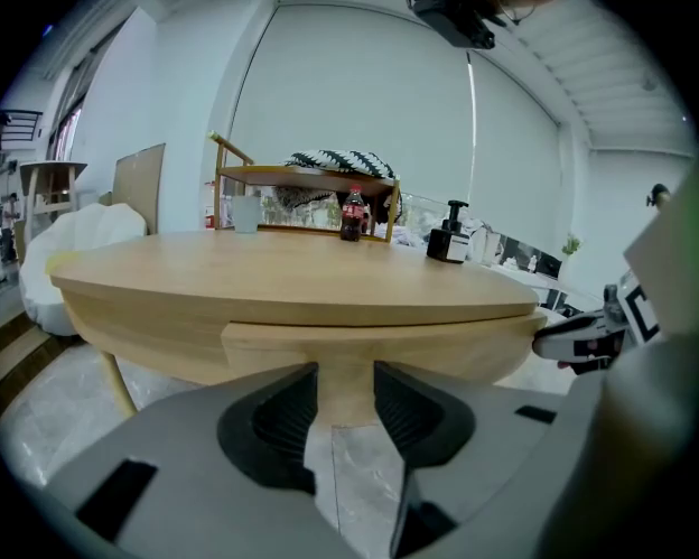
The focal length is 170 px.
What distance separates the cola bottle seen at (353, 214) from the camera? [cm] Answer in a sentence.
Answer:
It's roughly 44.6 centimetres from the lens.
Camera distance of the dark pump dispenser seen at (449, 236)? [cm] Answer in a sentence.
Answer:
I'd estimate 32.2 centimetres.
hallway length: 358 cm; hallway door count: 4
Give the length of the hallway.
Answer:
358 cm
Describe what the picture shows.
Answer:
A fisheye view past two dark gripper fingers shows a rounded light wooden table with a cola bottle, a dark pump dispenser, a pale cup and a small wooden rack, in a bright room with large blinds.
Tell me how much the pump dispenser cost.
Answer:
Can't tell from the photo.
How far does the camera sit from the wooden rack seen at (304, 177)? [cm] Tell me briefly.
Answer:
55.4 centimetres.
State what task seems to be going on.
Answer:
A gripper seems to be approaching a wooden table, perhaps to handle something on it or open its front panel.
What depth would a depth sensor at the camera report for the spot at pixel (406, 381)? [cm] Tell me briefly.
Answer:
Close to 7.1 centimetres.
